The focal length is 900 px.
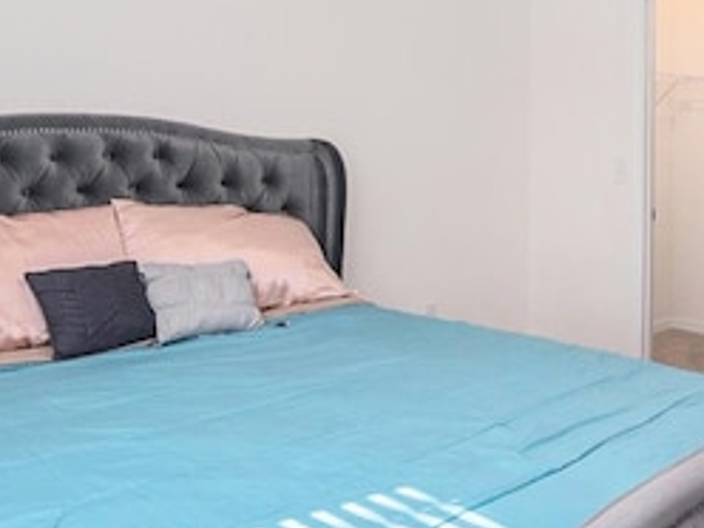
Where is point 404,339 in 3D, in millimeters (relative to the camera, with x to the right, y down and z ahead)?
(155, 205, 2642)

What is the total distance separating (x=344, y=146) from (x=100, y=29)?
120cm

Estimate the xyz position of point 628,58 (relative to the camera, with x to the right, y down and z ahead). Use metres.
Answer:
(1.36, -1.01, 4.26)

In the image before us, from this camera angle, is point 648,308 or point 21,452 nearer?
point 21,452

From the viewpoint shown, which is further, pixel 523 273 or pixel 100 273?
pixel 523 273

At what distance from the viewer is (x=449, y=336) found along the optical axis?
8.78 ft

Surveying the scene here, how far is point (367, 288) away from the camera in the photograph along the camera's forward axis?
4013mm

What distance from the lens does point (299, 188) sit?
139 inches

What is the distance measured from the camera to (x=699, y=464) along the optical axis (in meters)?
1.55

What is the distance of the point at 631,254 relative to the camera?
4399mm

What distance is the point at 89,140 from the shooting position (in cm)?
296

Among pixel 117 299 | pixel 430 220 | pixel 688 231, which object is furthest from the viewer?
pixel 688 231

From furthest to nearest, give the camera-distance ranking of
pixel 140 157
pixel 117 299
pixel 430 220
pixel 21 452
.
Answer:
pixel 430 220 → pixel 140 157 → pixel 117 299 → pixel 21 452

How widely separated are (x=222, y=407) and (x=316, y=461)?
16.3 inches

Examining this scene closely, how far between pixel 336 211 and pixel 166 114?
0.77 m

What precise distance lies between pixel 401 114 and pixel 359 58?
36 cm

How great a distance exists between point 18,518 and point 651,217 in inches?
140

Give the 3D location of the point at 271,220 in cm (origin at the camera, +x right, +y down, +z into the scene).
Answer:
(-28, -17, 323)

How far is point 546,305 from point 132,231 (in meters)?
2.59

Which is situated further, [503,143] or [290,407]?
[503,143]

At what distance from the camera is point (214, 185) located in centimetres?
329

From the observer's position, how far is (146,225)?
2.89m

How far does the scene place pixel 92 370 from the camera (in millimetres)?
2349
